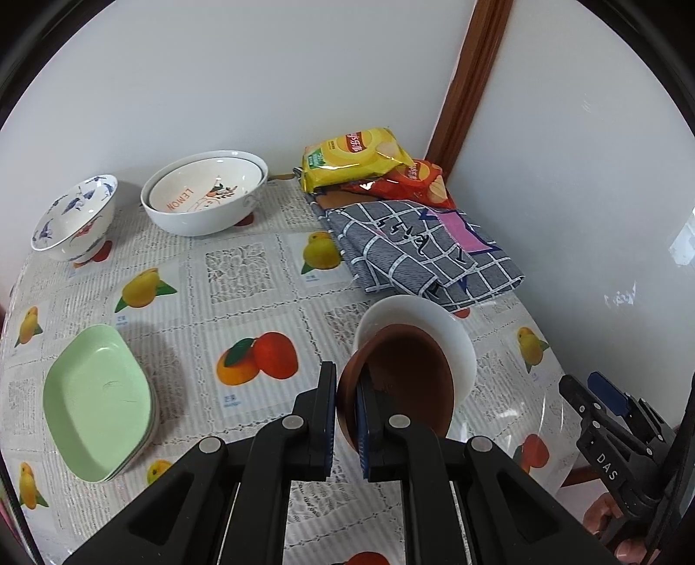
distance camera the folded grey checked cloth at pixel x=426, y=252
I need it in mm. Looks like 357 millimeters.
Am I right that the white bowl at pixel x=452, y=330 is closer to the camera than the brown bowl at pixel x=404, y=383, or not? no
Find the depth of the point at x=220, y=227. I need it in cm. 31.8 centimeters from the camera.
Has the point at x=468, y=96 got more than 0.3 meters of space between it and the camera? yes
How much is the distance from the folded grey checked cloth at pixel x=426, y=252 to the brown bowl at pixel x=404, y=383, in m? It comes to 0.267 meters.
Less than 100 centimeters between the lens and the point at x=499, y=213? yes
